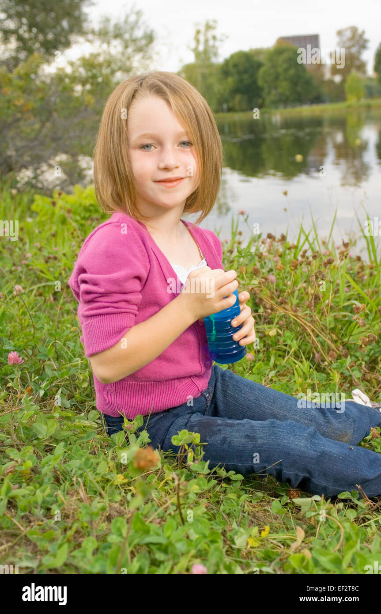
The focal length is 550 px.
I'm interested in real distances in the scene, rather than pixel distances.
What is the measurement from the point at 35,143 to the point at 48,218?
2.89 m

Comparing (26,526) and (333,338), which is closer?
(26,526)

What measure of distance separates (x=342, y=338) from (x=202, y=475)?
134 centimetres

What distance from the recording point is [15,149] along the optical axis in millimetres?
6883

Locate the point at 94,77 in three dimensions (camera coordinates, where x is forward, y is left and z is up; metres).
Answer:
(7.48, 1.31, 3.13)

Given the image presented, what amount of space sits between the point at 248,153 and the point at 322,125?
2.12 metres

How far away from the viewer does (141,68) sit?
36.9 feet

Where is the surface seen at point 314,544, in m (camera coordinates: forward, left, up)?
(1.39, -0.31, -0.60)

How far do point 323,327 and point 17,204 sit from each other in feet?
13.0

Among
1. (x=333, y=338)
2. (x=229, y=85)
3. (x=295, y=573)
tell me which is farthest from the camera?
(x=229, y=85)

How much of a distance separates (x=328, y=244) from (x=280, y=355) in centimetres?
96

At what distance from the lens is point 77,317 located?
2574 mm

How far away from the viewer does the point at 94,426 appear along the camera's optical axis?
1892 mm

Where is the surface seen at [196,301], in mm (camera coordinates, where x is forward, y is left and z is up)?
(1661, -19, 17)

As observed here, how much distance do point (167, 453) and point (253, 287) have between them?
1.16 metres

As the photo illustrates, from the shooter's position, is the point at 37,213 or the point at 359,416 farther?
the point at 37,213

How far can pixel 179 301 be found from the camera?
1666 mm

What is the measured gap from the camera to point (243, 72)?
22.0 ft

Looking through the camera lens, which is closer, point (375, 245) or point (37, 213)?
point (375, 245)

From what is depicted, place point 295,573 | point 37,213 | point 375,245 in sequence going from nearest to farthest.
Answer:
point 295,573, point 375,245, point 37,213

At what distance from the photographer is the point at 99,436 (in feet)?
6.01

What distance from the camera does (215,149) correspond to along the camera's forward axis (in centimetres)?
196

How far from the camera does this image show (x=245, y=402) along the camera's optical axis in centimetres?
201
